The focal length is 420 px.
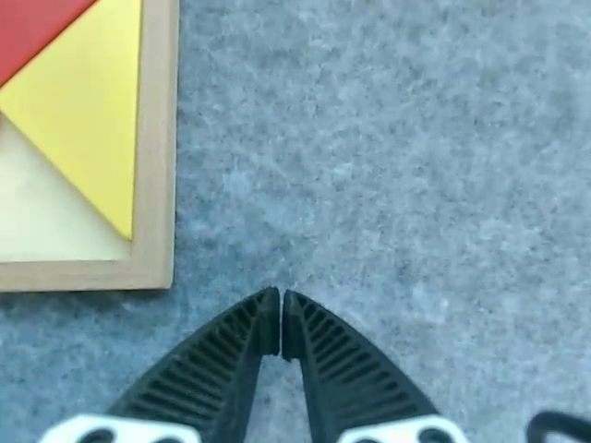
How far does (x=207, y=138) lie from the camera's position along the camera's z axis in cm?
14.5

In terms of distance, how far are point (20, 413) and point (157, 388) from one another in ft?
0.257

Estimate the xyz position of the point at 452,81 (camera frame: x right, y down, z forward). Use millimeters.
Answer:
(52, -49, 147)

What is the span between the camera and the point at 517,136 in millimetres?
144

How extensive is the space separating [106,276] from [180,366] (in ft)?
0.167

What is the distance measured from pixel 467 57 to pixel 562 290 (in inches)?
3.37

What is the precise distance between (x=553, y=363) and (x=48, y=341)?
16.2 centimetres

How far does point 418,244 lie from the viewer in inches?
5.47

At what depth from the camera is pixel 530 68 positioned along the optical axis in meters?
0.148

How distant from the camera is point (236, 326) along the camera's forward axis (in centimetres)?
11.0

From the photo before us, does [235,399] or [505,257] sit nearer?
[235,399]

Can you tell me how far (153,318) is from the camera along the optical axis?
13.6 centimetres

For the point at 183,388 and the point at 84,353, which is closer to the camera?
the point at 183,388

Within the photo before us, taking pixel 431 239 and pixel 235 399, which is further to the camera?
pixel 431 239

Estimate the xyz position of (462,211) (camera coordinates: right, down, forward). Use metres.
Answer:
(0.052, -0.003, 0.140)

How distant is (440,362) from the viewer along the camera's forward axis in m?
0.133

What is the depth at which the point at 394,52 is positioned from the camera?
149mm

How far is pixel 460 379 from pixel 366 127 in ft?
0.290

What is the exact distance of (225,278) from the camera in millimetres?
137

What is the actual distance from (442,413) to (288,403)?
48mm

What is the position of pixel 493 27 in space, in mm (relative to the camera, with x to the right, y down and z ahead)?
(67, -70, 150)
